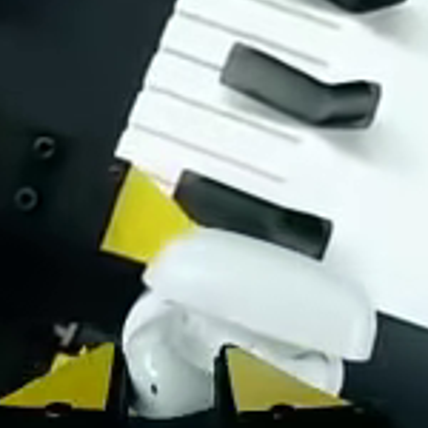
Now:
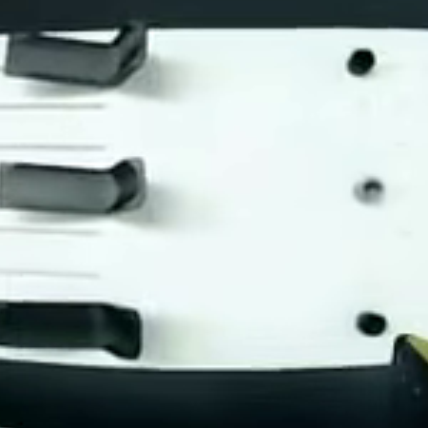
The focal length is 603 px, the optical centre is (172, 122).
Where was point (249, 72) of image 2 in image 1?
out of view
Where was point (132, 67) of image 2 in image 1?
[384, 2]
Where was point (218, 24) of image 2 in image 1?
out of view
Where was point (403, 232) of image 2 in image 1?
out of view
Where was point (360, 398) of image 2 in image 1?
out of view
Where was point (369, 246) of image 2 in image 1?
out of view
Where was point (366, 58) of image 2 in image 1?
out of view
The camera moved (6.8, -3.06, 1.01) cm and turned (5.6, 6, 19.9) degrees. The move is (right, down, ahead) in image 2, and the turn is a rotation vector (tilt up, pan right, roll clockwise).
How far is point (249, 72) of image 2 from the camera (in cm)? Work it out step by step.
In image 1: out of view, so can't triangulate
Depth by eye ≈ 28.2 cm
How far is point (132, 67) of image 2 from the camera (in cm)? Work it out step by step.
In image 1: (384, 2)
Lens distortion: too large to triangulate
Depth by eye ≈ 26.0 cm
